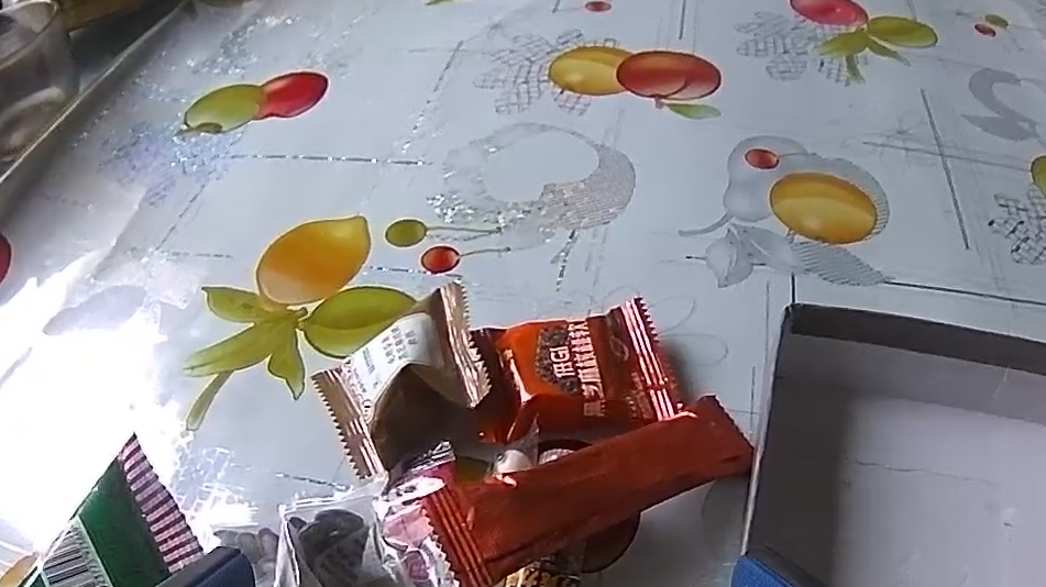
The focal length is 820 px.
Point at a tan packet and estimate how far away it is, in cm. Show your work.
Position in the image: (389, 398)
Edges: (336, 426), (474, 345)
Size in pixels = sqrt((474 - 336)^2 + (426 - 345)^2) = 160 px
Actual size: about 6.1 cm
Depth = focal length * actual size / size in pixels = 820 * 6.1 / 160 = 31.3 cm
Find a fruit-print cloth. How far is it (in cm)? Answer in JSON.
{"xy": [573, 115], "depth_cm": 43.9}
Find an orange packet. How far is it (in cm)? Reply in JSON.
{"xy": [493, 528], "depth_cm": 24.4}
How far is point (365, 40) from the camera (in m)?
0.519
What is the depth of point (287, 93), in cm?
48.6
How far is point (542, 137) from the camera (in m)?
0.428
